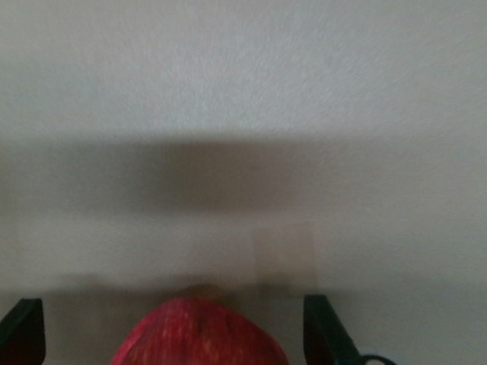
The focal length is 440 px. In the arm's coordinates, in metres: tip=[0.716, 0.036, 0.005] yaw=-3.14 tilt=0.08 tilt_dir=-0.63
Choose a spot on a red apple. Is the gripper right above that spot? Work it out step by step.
Red apple: at (194, 354)
Where the gripper would land: (176, 306)
Gap right in the image ≈ 0.009 m
Gap up in the image ≈ -0.002 m
Image right, in the arm's axes = (cos(yaw), sin(yaw)) = (cos(-3.14), sin(-3.14)) = (-1.000, -0.002)
Image up, in the arm's axes = (-sin(yaw), cos(yaw)) = (0.002, -1.000)
Move = gap right × image right + gap up × image up = 0.009 × (-1.000, -0.002) + (-0.002) × (0.002, -1.000) = (-0.009, 0.002) m
Target = tip + move = (0.716, 0.036) + (-0.009, 0.002) = (0.707, 0.038) m
Length of the move = √((-0.009)² + 0.002²) = 0.009 m
Lined up (within 0.02 m)? 0.009 < 0.02, so yes
